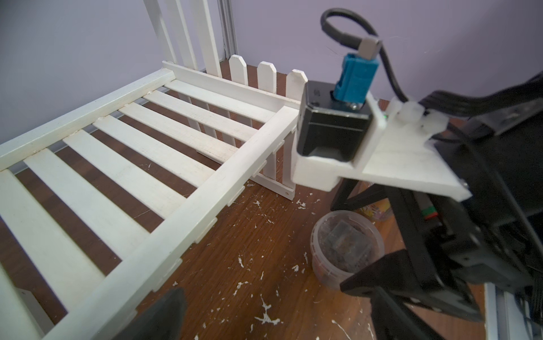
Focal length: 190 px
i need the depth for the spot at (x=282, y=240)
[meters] It's 0.259 m away.
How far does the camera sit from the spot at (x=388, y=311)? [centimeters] Somewhere near 7.9 cm.
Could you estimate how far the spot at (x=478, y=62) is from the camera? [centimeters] Depth: 38.5 cm.
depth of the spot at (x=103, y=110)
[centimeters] It's 21.0 cm away.
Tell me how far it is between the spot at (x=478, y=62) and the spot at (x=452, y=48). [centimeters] The distance is about 5.5 cm.
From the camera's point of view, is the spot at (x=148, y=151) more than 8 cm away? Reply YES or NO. YES
